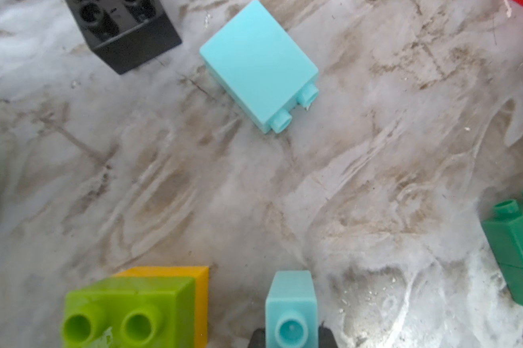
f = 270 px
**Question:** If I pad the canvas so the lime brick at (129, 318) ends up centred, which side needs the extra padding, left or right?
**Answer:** left

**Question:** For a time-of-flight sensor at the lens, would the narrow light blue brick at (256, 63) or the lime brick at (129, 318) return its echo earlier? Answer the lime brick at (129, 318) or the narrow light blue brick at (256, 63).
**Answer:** the lime brick

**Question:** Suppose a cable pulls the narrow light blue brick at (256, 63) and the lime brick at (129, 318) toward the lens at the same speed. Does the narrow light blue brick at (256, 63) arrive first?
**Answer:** no

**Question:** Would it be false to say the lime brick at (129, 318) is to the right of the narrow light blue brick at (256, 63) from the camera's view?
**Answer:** yes

